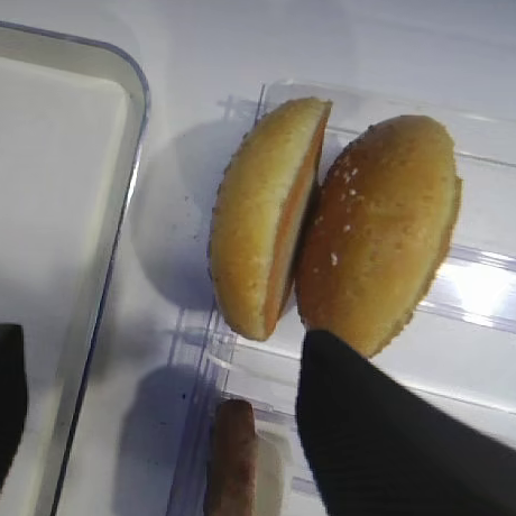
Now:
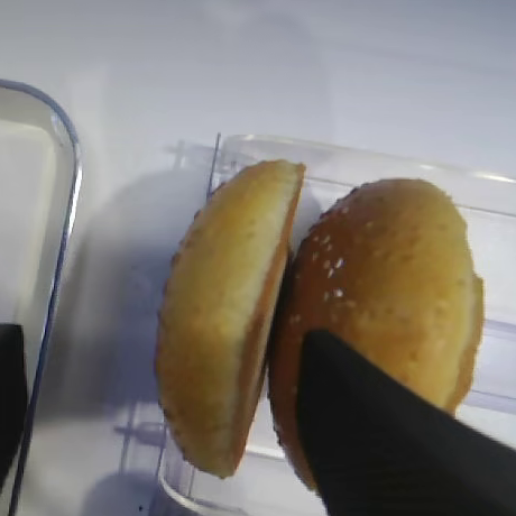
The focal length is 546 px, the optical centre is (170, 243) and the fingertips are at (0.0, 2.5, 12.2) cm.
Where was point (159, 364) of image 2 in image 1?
[212, 243]
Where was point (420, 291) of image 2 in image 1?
[413, 184]
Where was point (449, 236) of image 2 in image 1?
[438, 147]
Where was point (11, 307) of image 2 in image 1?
[84, 230]
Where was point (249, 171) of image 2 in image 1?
[288, 102]
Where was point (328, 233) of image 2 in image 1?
[348, 155]
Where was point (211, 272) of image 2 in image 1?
[257, 167]
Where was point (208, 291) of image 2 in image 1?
[253, 180]
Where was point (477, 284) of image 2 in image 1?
[457, 183]
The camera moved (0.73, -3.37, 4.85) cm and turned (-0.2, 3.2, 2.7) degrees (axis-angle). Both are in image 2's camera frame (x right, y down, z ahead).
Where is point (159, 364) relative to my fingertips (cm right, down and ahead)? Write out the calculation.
Match in image 1: (212, 243)
Lens distortion: small
Without the rotation = (212, 243) rotated by (0.2, -3.2, -2.7) degrees = (181, 240)
Parallax in y = 240 − 364 = -124 px
Pixels from centre = 240 − 243 = -3 px
Depth = (focal length × move down − pixels from centre × move ahead) ÷ parallax = (546 × (-3.37) − (-3) × 4.85) ÷ (-124) = (-1840.02 − (-14.55)) ÷ (-124) = -1825.47 ÷ (-124) = 14.7 cm
Right of the camera = (x − centre x) × depth ÷ focal length = (159 − 170) × 14.7 ÷ 546 = -0.3 cm
Down from the camera = (y − centre y) × depth ÷ focal length = (364 − 243) × 14.7 ÷ 546 = 3.3 cm
From the fingertips = (right, down, depth) − fingertips = (-0.3, 3.3, 14.7) − (0.0, 2.5, 12.2) = (-0.3, 0.8, 2.5) cm
Between the fingers? no
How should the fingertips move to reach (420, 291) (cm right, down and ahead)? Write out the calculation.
Match in image 1: (413, 184)
Lens distortion: small
Without the rotation = (413, 184) rotated by (0.2, -3.2, -2.7) degrees = (374, 173)
Parallax in y = 173 − 291 = -118 px
Pixels from centre = 173 − 243 = -70 px
Depth = (focal length × move down − pixels from centre × move ahead) ÷ parallax = (546 × (-3.37) − (-70) × 4.85) ÷ (-118) = (-1840.02 − (-339.5)) ÷ (-118) = -1500.52 ÷ (-118) = 12.7 cm
Right of the camera = (x − centre x) × depth ÷ focal length = (420 − 170) × 12.7 ÷ 546 = 5.8 cm
Down from the camera = (y − centre y) × depth ÷ focal length = (291 − 243) × 12.7 ÷ 546 = 1.1 cm
From the fingertips = (right, down, depth) − fingertips = (5.8, 1.1, 12.7) − (0.0, 2.5, 12.2) = (5.8, -1.4, 0.5) cm
Between the fingers? no
